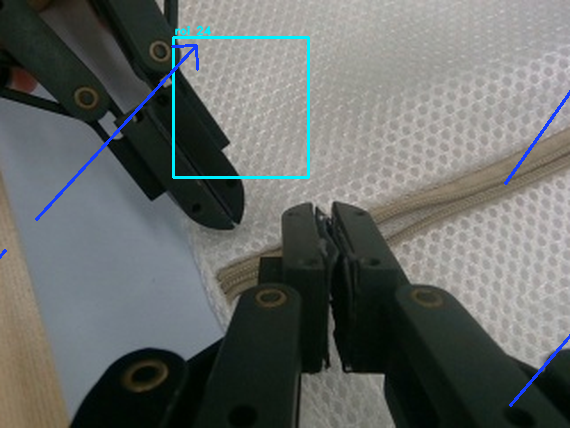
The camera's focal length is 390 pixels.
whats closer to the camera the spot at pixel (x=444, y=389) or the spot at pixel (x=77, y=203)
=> the spot at pixel (x=444, y=389)
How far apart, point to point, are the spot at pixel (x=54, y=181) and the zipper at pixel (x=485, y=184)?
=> 14 centimeters
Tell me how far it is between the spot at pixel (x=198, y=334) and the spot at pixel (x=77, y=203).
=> 6 centimeters
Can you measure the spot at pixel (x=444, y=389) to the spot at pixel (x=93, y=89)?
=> 9 centimeters
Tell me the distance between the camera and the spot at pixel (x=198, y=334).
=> 12 centimeters
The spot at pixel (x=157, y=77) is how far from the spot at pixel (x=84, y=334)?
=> 8 centimeters
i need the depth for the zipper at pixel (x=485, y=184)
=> 11 centimeters
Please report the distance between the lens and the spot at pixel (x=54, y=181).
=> 13 centimeters
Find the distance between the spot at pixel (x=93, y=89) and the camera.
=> 9 centimeters
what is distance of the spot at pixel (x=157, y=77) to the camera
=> 10 centimeters
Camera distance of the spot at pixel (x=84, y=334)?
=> 12 centimeters
